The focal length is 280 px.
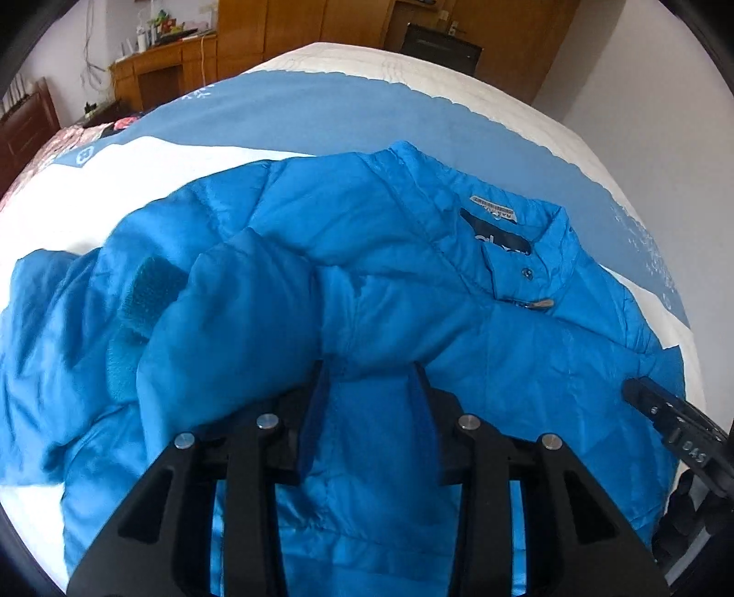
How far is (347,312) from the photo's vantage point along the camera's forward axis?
0.118 m

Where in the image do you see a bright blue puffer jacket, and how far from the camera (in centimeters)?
(413, 285), 13.2 centimeters

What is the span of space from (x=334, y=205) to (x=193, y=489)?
144mm

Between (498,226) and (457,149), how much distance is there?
13.4 cm

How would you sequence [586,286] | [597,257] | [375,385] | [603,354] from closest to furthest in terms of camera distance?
[375,385] < [603,354] < [586,286] < [597,257]

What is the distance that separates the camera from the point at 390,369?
0.114m

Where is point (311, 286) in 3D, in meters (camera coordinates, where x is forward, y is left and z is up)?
(0.120, 0.024, 0.006)

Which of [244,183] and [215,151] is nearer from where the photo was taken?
[244,183]

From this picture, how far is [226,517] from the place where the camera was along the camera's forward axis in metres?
0.039

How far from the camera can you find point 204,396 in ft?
0.242

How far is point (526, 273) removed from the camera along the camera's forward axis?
171 mm

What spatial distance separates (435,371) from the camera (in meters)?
0.116

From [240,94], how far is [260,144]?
0.157 m

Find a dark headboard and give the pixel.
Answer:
[28,124]

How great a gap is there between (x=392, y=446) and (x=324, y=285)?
0.239ft

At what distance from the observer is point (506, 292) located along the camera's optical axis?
15.7 centimetres

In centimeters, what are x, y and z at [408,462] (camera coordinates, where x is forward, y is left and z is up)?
(9.4, -1.6, -6.1)

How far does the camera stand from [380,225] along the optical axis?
0.493 feet

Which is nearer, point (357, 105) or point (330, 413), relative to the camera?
point (330, 413)

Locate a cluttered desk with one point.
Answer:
(161, 69)
